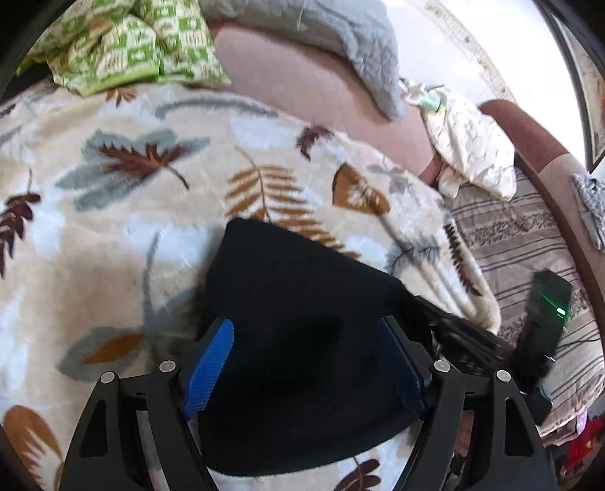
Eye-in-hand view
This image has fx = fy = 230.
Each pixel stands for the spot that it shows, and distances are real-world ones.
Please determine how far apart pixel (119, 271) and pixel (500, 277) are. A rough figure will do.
about 650 millimetres
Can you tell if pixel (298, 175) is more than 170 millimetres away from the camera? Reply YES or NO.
YES
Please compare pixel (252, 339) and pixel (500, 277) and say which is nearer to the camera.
pixel (252, 339)
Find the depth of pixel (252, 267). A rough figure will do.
about 139 millimetres
